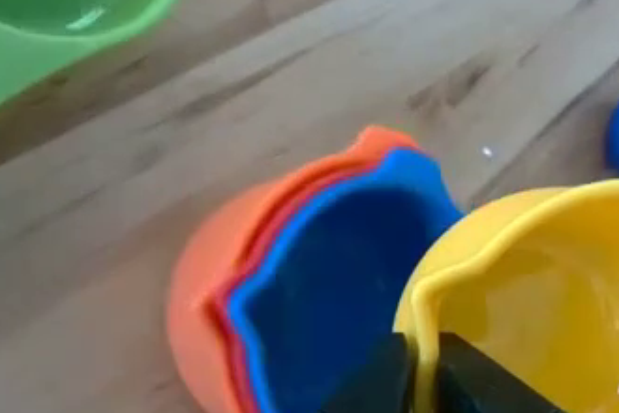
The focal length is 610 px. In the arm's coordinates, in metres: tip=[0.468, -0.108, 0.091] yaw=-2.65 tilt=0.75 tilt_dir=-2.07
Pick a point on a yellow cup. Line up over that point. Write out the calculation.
Yellow cup: pixel (610, 346)
Where the gripper would land: (302, 343)
Offset right in the image ≈ 0.049 m
Offset up in the image ≈ 0.000 m
Image right, in the arm's axes = (cos(yaw), sin(yaw)) = (cos(-2.65), sin(-2.65)) = (-0.882, -0.472)
Image up, in the arm's axes = (-sin(yaw), cos(yaw)) = (0.472, -0.882)
Move = offset right · image right + offset up · image up = 0.049 · (-0.882, -0.472) + 0.000 · (0.472, -0.882) = (-0.043, -0.023) m
New position = tip + move = (0.468, -0.108) + (-0.043, -0.023) = (0.425, -0.131) m
Length of the move = √((-0.043)² + (-0.023)²) = 0.049 m
Lined up to begin with (within 0.02 m)? 0.049 ≥ 0.02, so no
